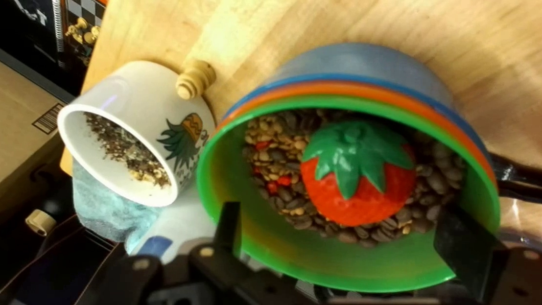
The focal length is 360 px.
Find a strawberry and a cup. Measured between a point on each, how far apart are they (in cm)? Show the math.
Strawberry: at (357, 165), depth ≈ 13.1 cm
Cup: at (135, 99), depth ≈ 19.6 cm
Difference across the image ≈ 11.3 cm
Depth difference = 19.6 − 13.1 = 6.5 cm
Total distance = √(difference across the image² + depth difference²) = √(11.3² + 6.5²) = 13.0 cm
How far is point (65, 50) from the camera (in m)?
1.108
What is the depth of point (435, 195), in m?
0.159
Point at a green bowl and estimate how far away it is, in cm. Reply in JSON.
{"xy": [401, 266], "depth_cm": 17.3}
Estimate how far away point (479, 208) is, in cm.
13.8
